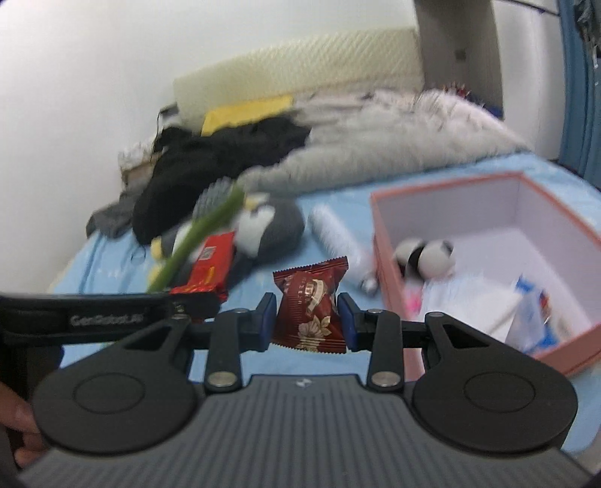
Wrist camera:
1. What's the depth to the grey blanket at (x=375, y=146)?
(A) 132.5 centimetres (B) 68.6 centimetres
B
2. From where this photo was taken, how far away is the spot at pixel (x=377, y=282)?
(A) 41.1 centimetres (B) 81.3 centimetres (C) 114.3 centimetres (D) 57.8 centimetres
A
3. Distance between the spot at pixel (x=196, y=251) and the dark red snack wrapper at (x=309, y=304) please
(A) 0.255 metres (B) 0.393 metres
B
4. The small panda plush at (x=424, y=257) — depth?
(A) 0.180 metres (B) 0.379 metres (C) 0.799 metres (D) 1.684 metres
B
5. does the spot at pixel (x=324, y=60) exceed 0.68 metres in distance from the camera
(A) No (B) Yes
B
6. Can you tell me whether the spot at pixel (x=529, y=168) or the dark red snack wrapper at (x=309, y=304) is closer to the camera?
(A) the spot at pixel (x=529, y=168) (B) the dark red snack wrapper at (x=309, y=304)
B
